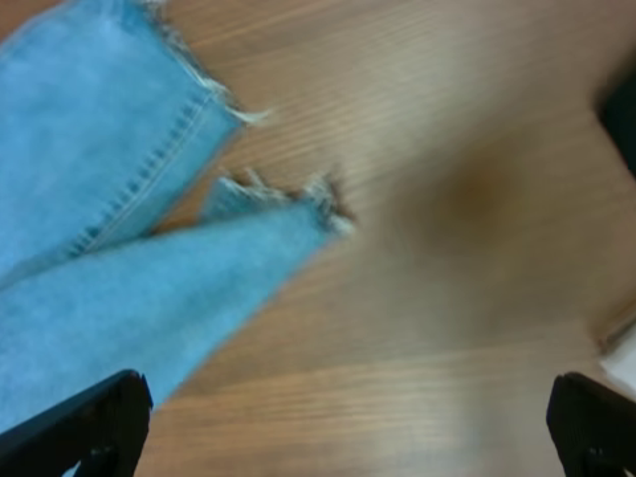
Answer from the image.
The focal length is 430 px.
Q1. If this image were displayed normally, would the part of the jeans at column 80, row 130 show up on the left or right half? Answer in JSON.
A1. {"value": "left"}

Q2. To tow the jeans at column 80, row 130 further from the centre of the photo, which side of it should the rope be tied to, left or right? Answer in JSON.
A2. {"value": "left"}

